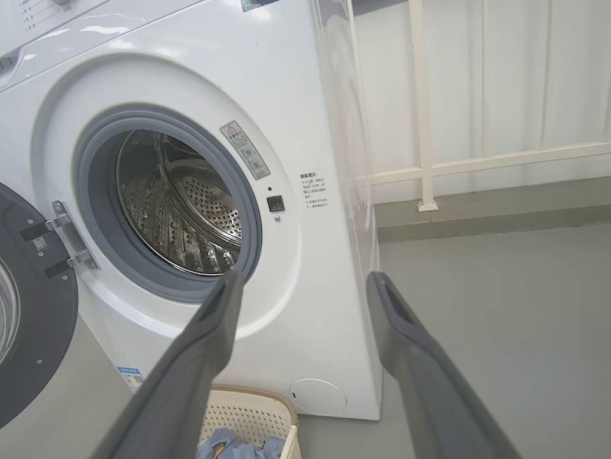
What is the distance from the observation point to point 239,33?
35.6 cm

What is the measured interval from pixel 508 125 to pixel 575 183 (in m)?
0.37

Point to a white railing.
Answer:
[422,127]

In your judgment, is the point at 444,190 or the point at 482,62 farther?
the point at 444,190

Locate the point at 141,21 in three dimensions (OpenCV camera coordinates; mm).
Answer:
(-194, -245, 376)

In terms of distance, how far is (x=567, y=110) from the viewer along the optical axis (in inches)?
42.91

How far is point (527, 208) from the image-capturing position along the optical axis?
3.656ft

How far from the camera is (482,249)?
3.538 feet

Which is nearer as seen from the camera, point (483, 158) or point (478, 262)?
point (478, 262)

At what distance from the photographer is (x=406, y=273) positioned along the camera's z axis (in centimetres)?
104.5

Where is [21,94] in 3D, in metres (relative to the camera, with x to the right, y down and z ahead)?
(-0.424, -0.202, 0.455)

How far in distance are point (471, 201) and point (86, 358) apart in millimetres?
1529

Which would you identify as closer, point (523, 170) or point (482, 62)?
point (482, 62)

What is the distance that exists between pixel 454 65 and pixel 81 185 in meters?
1.20

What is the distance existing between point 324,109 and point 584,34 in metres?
1.15

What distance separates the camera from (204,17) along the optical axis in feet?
1.18

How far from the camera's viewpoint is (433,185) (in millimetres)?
1389

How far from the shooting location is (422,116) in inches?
46.85
